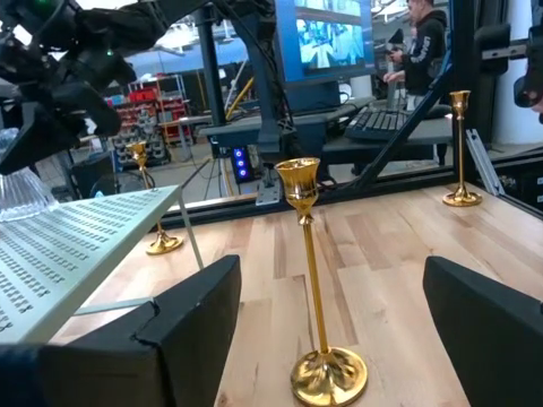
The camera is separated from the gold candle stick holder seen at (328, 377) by 11.2 inches.
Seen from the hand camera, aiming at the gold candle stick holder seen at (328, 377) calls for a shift down.
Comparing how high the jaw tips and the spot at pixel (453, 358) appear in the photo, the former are higher.
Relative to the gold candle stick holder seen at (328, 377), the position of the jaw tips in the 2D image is higher.
